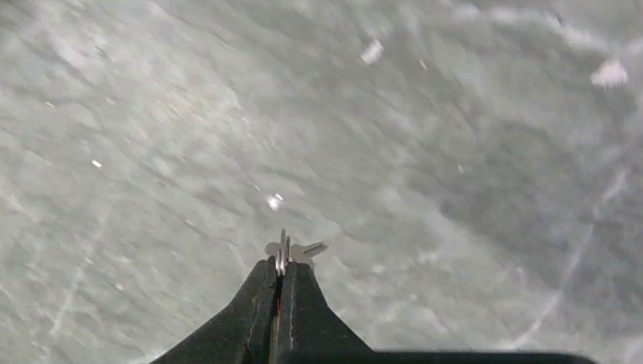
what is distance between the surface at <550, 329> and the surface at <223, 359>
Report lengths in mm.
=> They're about 159 mm apart.
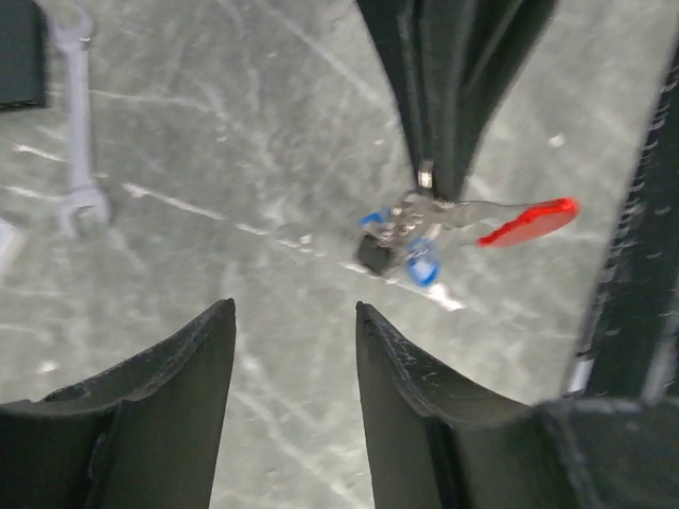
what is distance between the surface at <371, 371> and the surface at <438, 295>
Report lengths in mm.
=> They're about 313 mm apart.
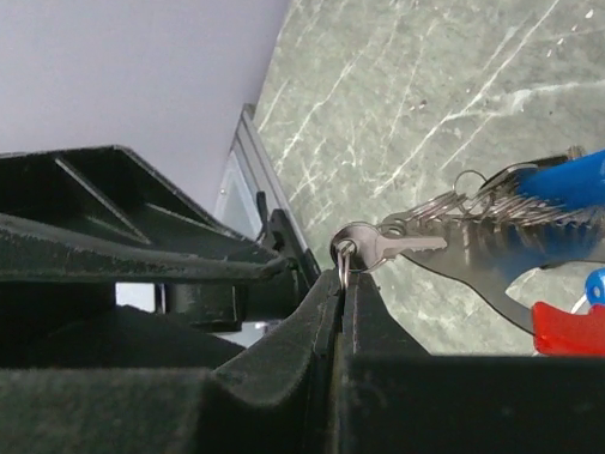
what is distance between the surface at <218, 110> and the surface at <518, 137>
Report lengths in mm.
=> They're about 506 mm apart.
